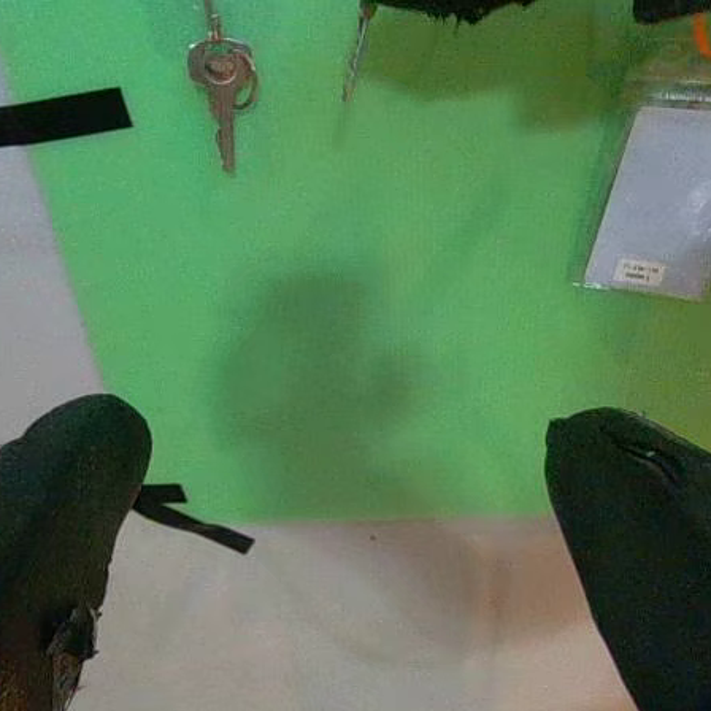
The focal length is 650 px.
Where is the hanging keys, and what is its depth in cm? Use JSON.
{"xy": [222, 80], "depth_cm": 25.3}
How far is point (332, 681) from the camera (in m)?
0.50
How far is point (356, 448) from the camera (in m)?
0.36
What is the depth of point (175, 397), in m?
0.35
